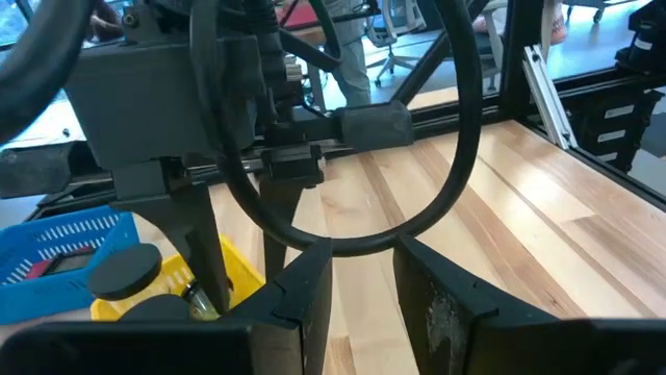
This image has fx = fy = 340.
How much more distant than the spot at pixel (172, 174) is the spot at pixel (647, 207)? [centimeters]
The extra depth of the spot at pixel (647, 207) over the spot at pixel (172, 174) is 17.4 centimeters.
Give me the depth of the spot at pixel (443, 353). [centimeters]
The spot at pixel (443, 353) sits 7.0 centimeters from the camera.
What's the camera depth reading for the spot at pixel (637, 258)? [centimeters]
The spot at pixel (637, 258) is at a depth of 28.1 centimeters.
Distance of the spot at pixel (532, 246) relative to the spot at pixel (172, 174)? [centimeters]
As the crow flies, the spot at pixel (172, 174) to the spot at pixel (532, 246) is 30.8 centimeters.
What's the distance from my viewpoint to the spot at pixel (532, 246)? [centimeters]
From the viewpoint of this photo, the spot at pixel (532, 246) is 31.1 centimeters away.
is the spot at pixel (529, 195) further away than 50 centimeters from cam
no
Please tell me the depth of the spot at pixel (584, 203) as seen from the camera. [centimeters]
Looking through the camera, the spot at pixel (584, 203) is about 34.5 centimeters away.
